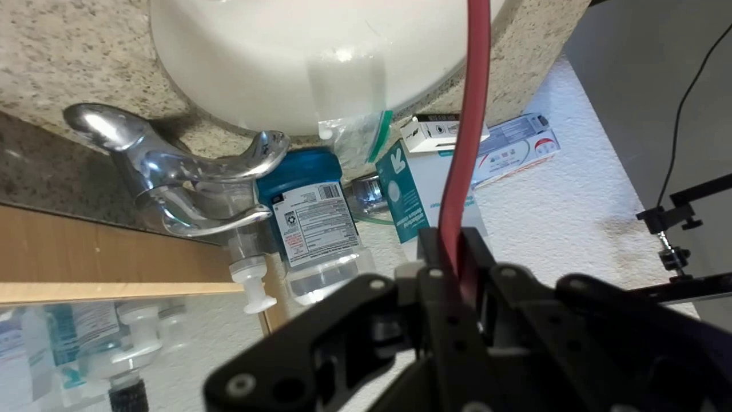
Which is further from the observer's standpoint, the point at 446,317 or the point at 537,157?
the point at 537,157

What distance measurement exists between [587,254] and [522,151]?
0.239 m

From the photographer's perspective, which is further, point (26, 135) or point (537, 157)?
point (537, 157)

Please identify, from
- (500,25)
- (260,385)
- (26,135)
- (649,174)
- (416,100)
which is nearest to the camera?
(260,385)

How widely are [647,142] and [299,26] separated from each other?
4.113ft

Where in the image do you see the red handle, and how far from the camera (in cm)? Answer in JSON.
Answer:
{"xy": [474, 85], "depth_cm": 15.2}

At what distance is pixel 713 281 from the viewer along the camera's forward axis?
23.50 inches

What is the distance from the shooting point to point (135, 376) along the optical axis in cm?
57.6

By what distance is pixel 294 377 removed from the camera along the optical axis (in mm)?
87

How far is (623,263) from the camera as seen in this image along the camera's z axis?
79.1cm

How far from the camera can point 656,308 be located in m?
0.109

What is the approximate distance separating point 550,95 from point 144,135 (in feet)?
2.467

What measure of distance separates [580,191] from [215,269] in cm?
67.8

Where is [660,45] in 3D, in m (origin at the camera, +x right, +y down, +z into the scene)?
(0.915, -0.505, 1.317)

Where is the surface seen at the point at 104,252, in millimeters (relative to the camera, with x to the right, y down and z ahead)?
(-236, 41, 375)

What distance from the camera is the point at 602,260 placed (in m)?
0.798

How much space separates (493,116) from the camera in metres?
0.740

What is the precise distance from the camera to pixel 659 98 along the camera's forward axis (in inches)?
51.76
